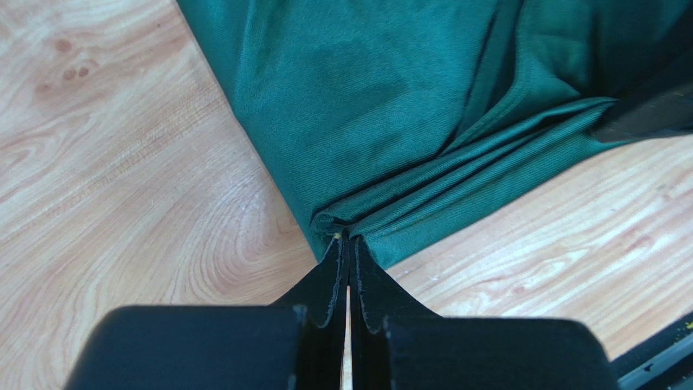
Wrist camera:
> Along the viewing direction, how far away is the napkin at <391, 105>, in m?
Somewhere near 0.156 m.
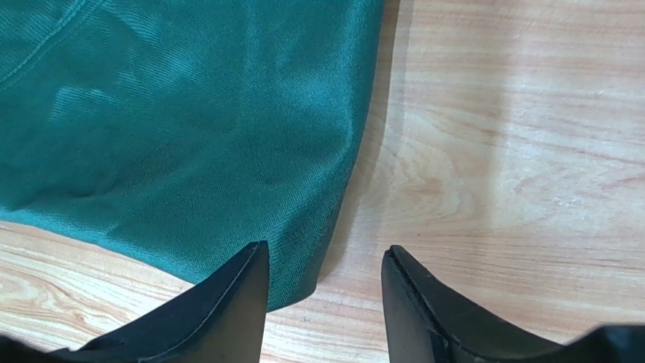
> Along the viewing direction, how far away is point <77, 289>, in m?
Somewhere near 0.242 m.
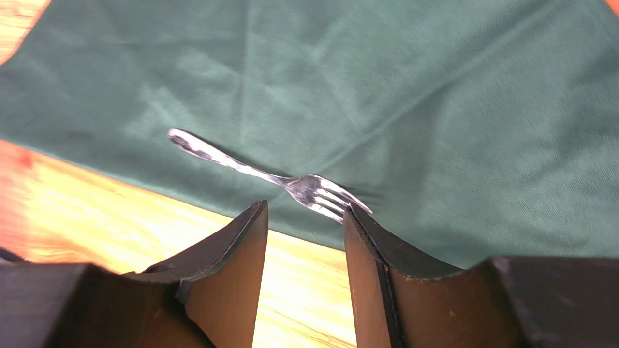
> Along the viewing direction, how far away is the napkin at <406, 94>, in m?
Somewhere near 0.182 m.
